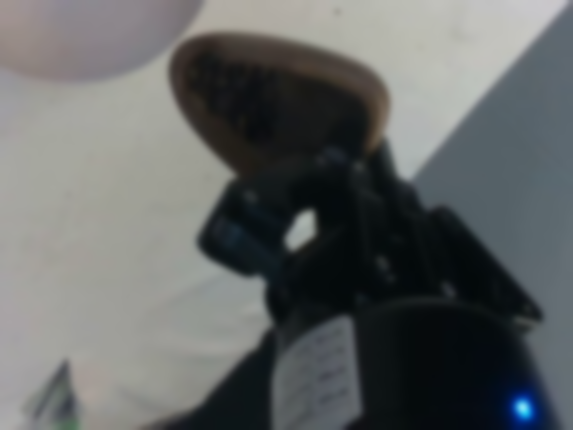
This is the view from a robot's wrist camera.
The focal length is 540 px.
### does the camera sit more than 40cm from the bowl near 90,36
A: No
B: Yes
A

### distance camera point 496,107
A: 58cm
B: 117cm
B

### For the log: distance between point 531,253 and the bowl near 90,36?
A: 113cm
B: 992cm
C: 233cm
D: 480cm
A

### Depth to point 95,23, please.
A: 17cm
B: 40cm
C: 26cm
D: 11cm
C

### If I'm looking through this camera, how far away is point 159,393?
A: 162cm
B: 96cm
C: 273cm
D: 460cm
B

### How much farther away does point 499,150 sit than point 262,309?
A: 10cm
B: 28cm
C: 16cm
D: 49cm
B

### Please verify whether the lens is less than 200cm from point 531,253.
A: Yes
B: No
A

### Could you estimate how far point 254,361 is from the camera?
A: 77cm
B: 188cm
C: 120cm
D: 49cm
C

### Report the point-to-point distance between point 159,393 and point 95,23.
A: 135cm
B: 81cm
B

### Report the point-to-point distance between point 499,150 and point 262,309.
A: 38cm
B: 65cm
B

